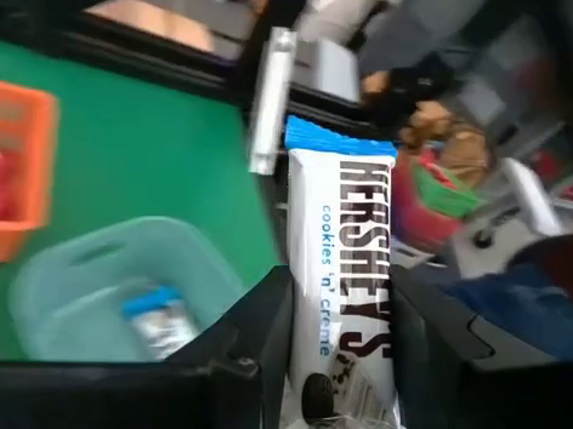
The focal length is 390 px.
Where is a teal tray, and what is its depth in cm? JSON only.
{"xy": [124, 295], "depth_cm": 26.0}
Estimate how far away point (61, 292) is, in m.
0.23
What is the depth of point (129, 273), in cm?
26.4
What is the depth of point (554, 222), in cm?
83.2
